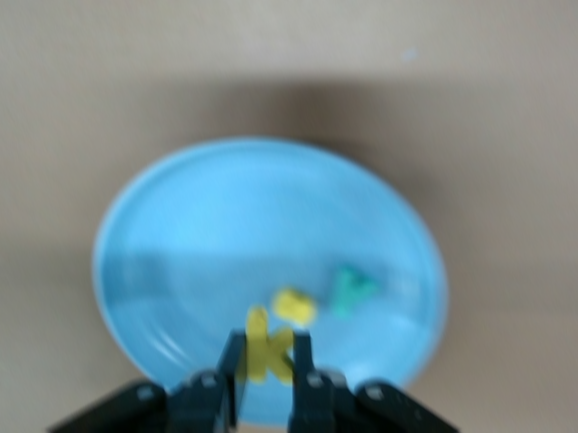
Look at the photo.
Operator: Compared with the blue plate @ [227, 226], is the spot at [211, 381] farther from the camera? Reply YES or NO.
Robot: NO
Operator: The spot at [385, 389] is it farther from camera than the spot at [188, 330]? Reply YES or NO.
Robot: NO
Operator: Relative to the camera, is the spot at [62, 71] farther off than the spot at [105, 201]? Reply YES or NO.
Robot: NO
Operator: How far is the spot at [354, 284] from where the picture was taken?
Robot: ~8.2in
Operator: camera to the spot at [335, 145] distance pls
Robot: ~7.3in
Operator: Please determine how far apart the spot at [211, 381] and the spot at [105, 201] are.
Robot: ~5.5in
